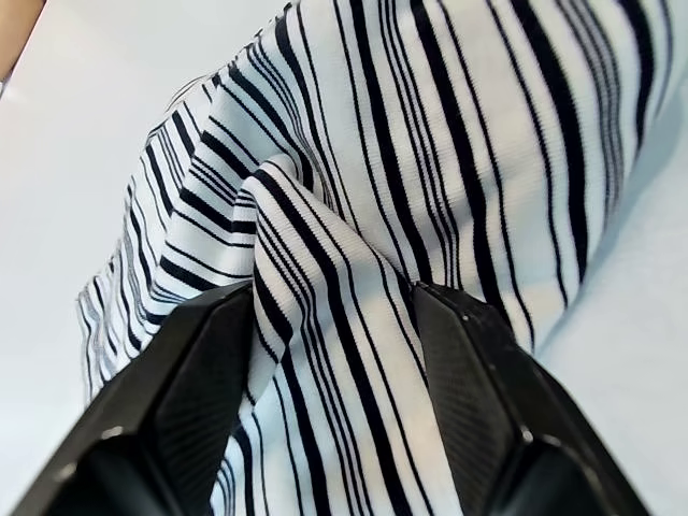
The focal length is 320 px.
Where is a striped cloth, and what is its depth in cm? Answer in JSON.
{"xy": [385, 144], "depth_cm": 10.0}
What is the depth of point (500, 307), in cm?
9.1
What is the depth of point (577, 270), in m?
0.088
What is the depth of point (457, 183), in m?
0.094
